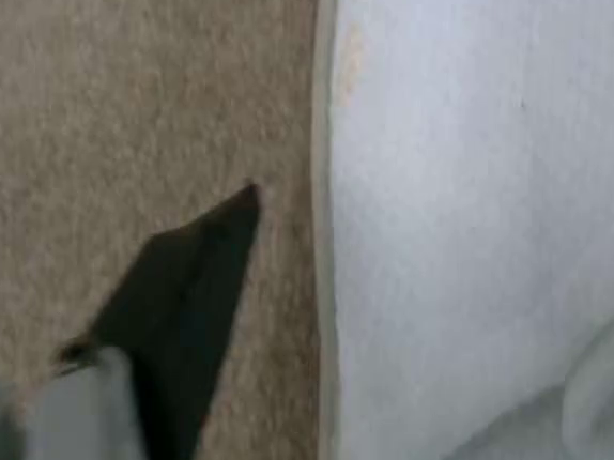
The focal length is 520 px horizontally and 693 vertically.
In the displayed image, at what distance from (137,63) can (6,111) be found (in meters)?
0.046

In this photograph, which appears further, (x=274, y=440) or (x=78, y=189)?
(x=78, y=189)

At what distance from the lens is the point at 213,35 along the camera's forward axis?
164mm

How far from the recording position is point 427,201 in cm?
13.0

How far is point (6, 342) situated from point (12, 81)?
64 mm

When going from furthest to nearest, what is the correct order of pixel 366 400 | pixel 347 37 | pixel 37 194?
pixel 37 194, pixel 347 37, pixel 366 400

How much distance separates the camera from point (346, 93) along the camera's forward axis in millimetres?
147

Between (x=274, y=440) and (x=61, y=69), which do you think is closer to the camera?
(x=274, y=440)

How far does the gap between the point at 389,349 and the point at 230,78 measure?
0.254 ft

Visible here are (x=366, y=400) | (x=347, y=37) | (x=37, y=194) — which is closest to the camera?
(x=366, y=400)

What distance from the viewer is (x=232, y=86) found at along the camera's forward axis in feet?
0.519

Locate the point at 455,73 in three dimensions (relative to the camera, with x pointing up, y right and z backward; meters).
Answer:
(0.031, 0.039, -0.133)

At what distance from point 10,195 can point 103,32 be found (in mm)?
47

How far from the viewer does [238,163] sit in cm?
15.3

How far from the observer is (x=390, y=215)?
0.135 metres

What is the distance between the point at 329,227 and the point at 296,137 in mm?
23

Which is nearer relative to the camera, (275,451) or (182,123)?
(275,451)

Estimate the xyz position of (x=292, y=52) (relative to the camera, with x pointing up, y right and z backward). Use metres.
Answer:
(0.039, -0.004, -0.155)

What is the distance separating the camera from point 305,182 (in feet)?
0.477

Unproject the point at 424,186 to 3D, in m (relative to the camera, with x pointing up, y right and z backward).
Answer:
(0.008, 0.030, -0.131)

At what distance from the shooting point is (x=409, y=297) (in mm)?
126

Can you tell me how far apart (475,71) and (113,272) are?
11.0 centimetres

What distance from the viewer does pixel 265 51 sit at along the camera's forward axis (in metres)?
0.157
